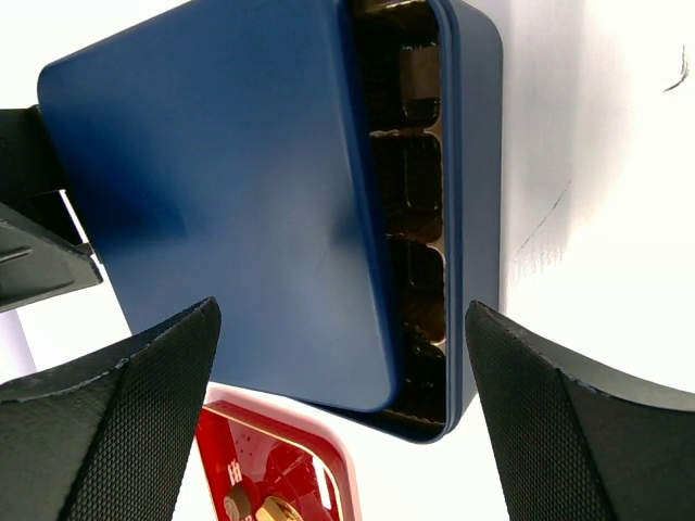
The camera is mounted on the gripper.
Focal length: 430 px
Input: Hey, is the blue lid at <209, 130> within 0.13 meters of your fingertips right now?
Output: Yes
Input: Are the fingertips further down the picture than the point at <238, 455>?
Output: No
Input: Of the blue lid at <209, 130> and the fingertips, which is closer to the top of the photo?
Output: The blue lid at <209, 130>
